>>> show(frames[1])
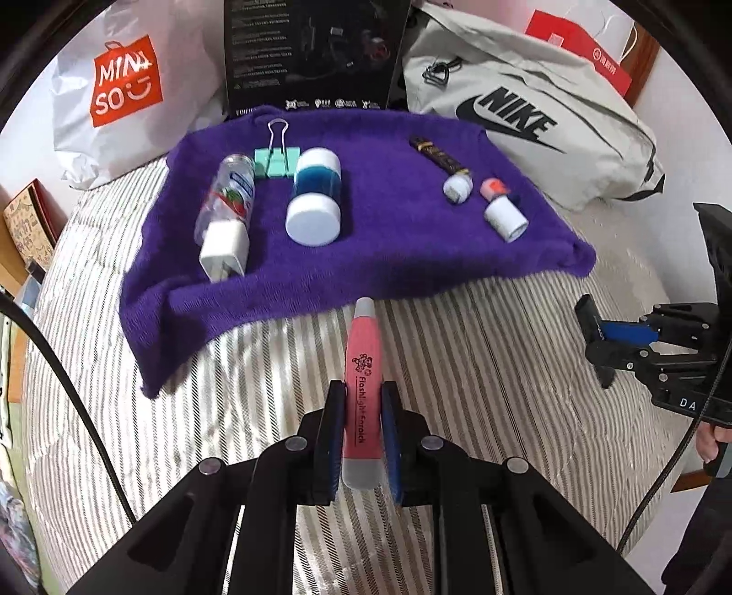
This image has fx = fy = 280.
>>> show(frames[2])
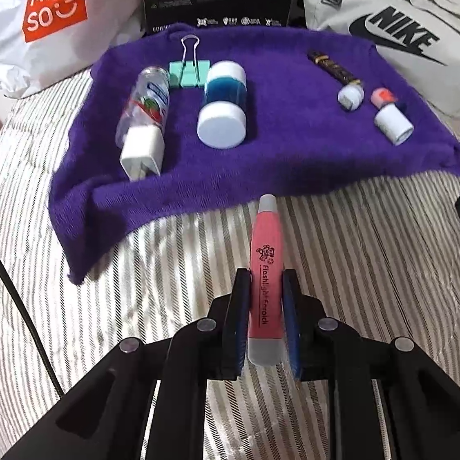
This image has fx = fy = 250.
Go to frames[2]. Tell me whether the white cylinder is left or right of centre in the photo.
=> right
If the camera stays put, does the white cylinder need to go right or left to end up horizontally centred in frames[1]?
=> left
